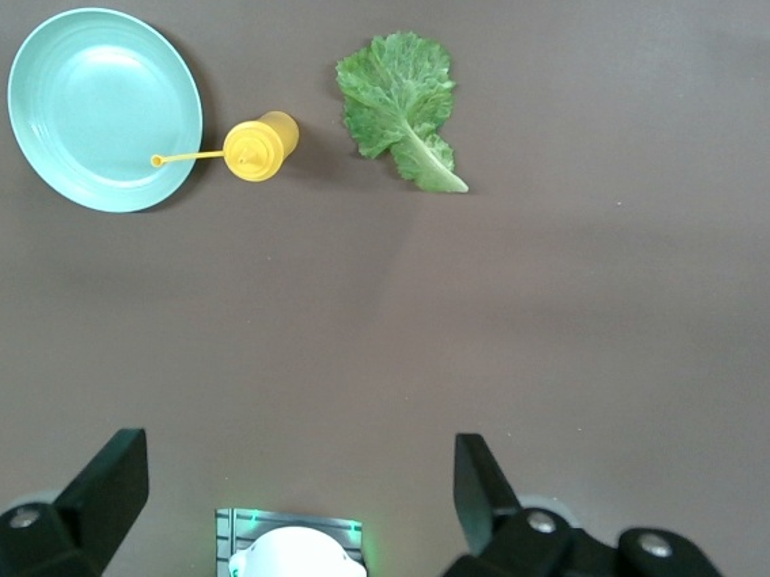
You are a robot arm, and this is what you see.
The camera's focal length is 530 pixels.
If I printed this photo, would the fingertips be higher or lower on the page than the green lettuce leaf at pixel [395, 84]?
Lower

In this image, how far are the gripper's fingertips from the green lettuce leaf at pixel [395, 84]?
About 42 cm

